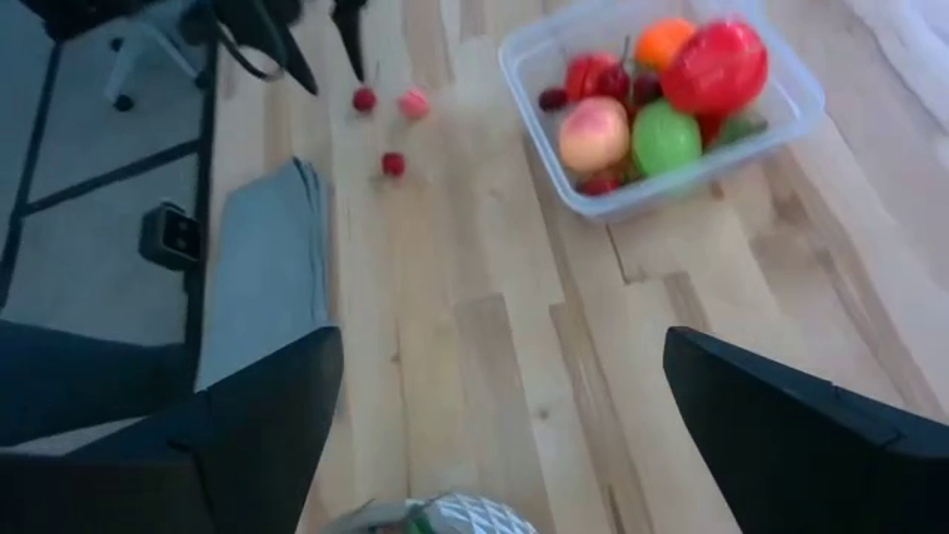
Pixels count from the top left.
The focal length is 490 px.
How far sideways, vertically and forward or back is the red fruit at (364, 97) from the tool tip? Left 4.6 in, up 1.7 in and forward 15.6 in.
Distance between end-effector fingertips and the produce at (595, 128)? 10.9 in.
The small dark red berry at (552, 101): still ahead of the fingertips after they advance 7 in in the direction they face? Yes.
In the gripper's frame, where vertically is the small dark red berry at (552, 101) compared with the gripper's line of pointing? Up 1.7 in.
Relative to my fingertips, how far to the side is the small dark red berry at (552, 101)? Right 2.1 in.
